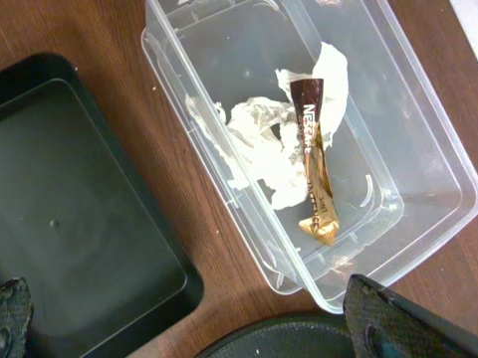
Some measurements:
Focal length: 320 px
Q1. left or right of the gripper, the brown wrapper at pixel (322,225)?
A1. Right

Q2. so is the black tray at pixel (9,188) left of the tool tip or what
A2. Yes

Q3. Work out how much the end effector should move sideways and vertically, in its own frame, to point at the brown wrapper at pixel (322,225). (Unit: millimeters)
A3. 137 mm right, 119 mm down

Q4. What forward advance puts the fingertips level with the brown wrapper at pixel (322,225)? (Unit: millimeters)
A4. 212 mm

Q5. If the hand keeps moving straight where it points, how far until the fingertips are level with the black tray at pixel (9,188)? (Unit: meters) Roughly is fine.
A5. 0.20 m

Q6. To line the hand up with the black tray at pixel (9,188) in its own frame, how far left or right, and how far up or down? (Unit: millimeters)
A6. 174 mm left, 71 mm down

